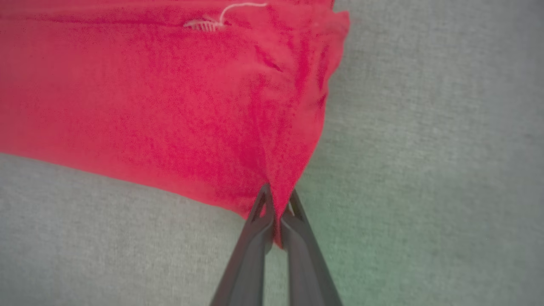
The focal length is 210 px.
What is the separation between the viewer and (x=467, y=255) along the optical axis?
0.106 meters

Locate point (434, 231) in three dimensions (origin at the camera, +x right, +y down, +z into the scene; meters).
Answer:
(0.087, 0.043, 0.109)

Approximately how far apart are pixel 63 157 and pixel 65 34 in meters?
0.077

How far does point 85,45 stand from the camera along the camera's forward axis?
12.0 cm

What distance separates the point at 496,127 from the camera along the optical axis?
0.108 m

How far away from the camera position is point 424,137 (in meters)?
0.111

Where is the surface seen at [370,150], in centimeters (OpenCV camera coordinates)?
(5.5, -0.1, 11.6)

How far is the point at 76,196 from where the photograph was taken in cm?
13.7

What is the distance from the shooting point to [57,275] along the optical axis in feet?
0.469

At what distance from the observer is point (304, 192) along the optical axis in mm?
117

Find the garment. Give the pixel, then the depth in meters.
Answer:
(169,93), 0.116 meters

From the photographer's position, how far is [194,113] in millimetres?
115

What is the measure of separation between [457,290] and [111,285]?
211 millimetres

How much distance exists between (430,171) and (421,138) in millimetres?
19

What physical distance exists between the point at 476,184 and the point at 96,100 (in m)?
0.218
